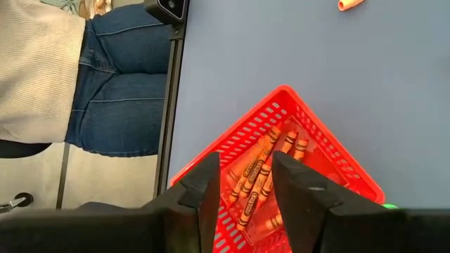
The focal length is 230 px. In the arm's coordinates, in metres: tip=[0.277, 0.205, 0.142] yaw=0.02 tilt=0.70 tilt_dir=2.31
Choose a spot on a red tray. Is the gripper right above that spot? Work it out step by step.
Red tray: at (316, 161)
Spot straight below the gripper: (302, 161)
Error right in the picture ~ 0.014 m
Error up in the picture ~ 0.000 m
Picture right, in the arm's axes = (cos(yaw), sin(yaw)) = (cos(0.02), sin(0.02)) = (1.000, 0.020)
Picture up, in the arm's axes = (-sin(yaw), cos(yaw)) = (-0.020, 1.000)
Move = error right * picture right + error up * picture up = 0.014 * (1.000, 0.020) + 0.000 * (-0.020, 1.000) = (0.014, 0.000) m
New position = tip + move = (0.277, 0.205) + (0.014, 0.000) = (0.291, 0.205) m
Length of the move = sqrt(0.014**2 + 0.000**2) = 0.014 m
Lined up (within 0.02 m)? 0.014 < 0.02, so yes
